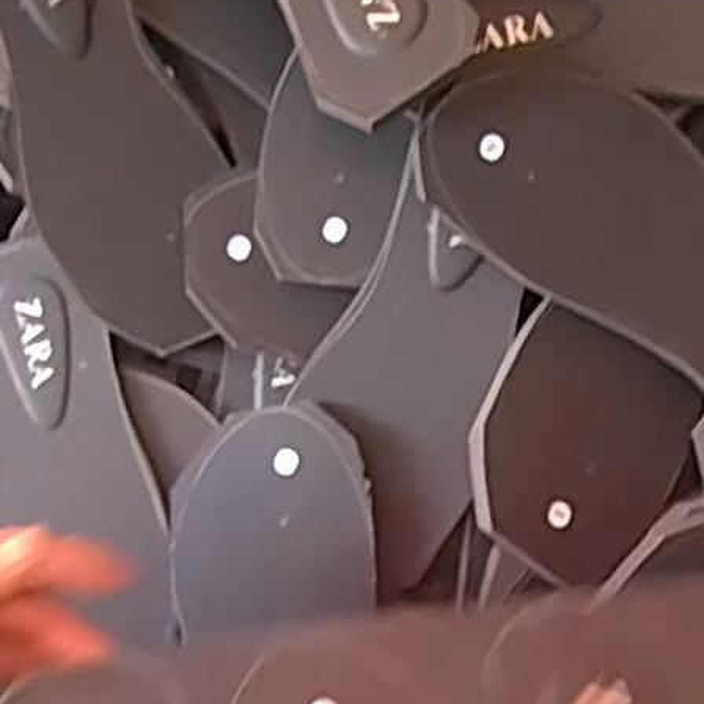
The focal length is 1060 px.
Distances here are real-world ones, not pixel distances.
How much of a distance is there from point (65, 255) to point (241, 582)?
18.4 cm

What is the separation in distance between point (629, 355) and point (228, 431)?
194 mm

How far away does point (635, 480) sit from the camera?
0.513 m

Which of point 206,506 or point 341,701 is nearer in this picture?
point 341,701

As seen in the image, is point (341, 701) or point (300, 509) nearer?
point (341, 701)

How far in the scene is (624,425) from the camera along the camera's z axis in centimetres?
51.6

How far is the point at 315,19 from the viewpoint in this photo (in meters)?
0.483

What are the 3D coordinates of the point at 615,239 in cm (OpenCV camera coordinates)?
(12.1, -5.2, 50.4)

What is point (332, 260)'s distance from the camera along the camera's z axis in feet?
1.711

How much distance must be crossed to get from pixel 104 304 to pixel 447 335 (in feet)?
0.566

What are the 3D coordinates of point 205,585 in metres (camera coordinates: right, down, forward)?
(-0.070, 0.110, 0.500)

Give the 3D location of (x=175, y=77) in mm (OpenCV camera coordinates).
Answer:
(-91, -141, 537)

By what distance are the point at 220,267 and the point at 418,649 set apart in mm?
231

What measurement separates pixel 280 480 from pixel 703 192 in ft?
0.775

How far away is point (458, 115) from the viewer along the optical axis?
486mm

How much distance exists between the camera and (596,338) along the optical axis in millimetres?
515

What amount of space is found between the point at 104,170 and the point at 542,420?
246 mm

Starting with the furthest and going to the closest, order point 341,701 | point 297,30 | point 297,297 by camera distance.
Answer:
point 297,297, point 297,30, point 341,701

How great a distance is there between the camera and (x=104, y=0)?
51.7 cm

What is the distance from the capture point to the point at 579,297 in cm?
50.9

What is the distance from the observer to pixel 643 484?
0.515 m

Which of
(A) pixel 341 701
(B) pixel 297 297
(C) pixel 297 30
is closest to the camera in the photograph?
(A) pixel 341 701

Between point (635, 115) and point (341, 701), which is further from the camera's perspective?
point (635, 115)
